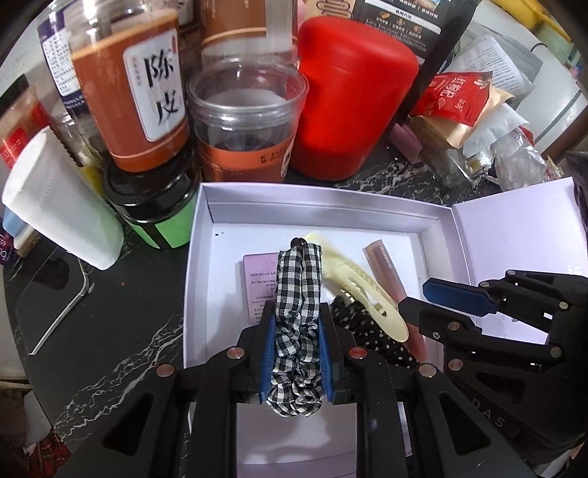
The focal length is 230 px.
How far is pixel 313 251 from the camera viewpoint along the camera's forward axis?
0.12 meters

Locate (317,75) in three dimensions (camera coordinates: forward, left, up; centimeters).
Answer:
(13.3, -1.7, 11.6)

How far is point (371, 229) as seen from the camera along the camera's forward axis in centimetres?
21.6

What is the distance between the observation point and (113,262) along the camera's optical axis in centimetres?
16.3

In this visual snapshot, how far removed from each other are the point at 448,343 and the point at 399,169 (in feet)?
0.80

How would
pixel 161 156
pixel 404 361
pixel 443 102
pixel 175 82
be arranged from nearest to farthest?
pixel 175 82
pixel 161 156
pixel 404 361
pixel 443 102

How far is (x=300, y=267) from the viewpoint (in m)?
0.11

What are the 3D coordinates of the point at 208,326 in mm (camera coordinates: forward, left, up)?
(158, 65, -66)

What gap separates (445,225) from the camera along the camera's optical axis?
19.1 centimetres

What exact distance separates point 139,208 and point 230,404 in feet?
0.41

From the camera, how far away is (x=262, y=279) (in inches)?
6.55

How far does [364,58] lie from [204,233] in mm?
166

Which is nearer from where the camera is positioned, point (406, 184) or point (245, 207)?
point (245, 207)

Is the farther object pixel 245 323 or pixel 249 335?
pixel 245 323

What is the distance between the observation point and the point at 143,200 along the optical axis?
0.388ft

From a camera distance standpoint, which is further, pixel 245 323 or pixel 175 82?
pixel 245 323

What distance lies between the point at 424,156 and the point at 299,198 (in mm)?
235

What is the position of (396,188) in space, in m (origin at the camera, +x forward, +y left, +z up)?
(0.255, -0.123, 0.061)

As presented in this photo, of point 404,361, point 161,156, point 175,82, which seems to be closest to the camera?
point 175,82

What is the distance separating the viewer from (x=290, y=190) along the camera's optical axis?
15.9 cm

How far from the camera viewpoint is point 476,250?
0.16 meters

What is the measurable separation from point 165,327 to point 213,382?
0.13 meters

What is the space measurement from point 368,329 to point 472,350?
9.1 centimetres
